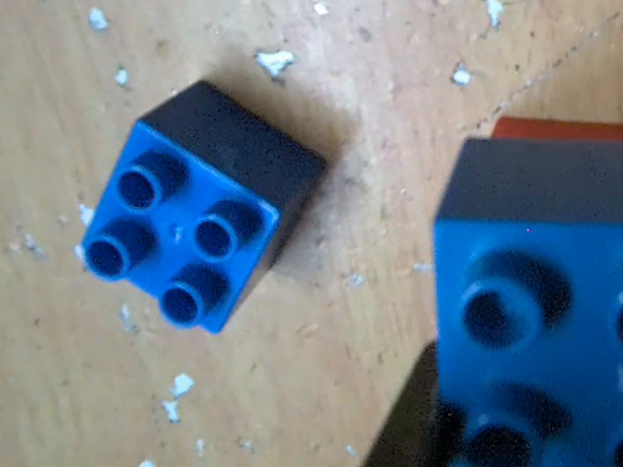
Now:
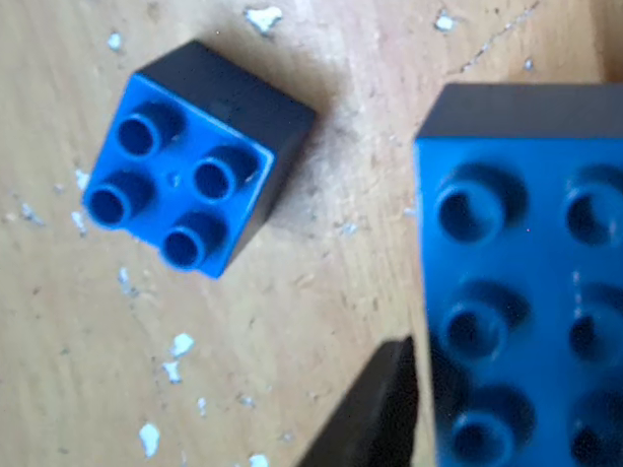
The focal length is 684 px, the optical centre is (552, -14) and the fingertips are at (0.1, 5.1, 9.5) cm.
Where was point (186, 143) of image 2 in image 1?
[188, 196]
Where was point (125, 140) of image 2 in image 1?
[125, 191]
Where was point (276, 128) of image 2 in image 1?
[283, 180]
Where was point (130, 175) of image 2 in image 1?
[131, 224]
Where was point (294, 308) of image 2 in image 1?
[297, 356]
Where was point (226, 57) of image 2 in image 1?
[235, 99]
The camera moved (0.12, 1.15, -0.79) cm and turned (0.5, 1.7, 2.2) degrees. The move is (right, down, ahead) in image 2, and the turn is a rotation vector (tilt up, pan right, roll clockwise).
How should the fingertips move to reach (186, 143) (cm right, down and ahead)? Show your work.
Match in image 1: (188, 196)
Lens distortion: small
Corrected for the turn = (188, 196) rotated by (-0.5, -1.7, -2.2) degrees = (169, 221)
Shift in y = 221 - 143 = 78 px
Pixels from centre = 221 - (-14) = 235 px
Depth = (focal length * move down - pixels from centre * move ahead) / shift = (684 * 1.15 - 235 * (-0.79)) / 78 = (786.6 - (-185.65)) / 78 = 972.25 / 78 = 12.5 cm
Right of the camera ≈ -6.7 cm
Down from the camera ≈ 2.7 cm
Offset = (right, down, depth) - fingertips = (-6.7, 2.7, 12.5) - (0.1, 5.1, 9.5) = (-6.8, -2.4, 3.0) cm
Is that point where the fingertips would close? no
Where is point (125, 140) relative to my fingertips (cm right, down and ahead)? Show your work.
Match in image 1: (125, 191)
Lens distortion: small
Corrected for the turn = (125, 191) rotated by (-0.5, -1.7, -2.2) degrees = (104, 219)
Shift in y = 219 - 140 = 79 px
Pixels from centre = 219 - (-14) = 233 px
Depth = (focal length * move down - pixels from centre * move ahead) / shift = (684 * 1.15 - 233 * (-0.79)) / 79 = (786.6 - (-184.07)) / 79 = 970.67 / 79 = 12.3 cm
Right of the camera ≈ -7.7 cm
Down from the camera ≈ 2.6 cm
Offset = (right, down, depth) - fingertips = (-7.7, 2.6, 12.3) - (0.1, 5.1, 9.5) = (-7.8, -2.5, 2.8) cm
Is that point where the fingertips would close? no
